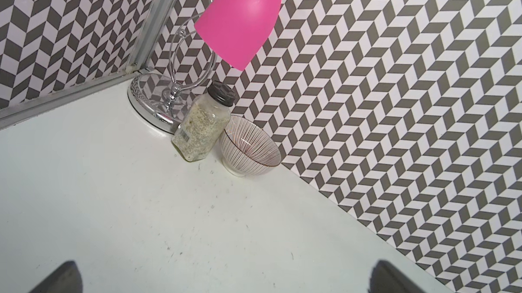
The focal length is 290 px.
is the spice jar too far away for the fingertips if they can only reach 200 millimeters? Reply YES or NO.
YES
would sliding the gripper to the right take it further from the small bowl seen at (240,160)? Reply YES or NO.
NO
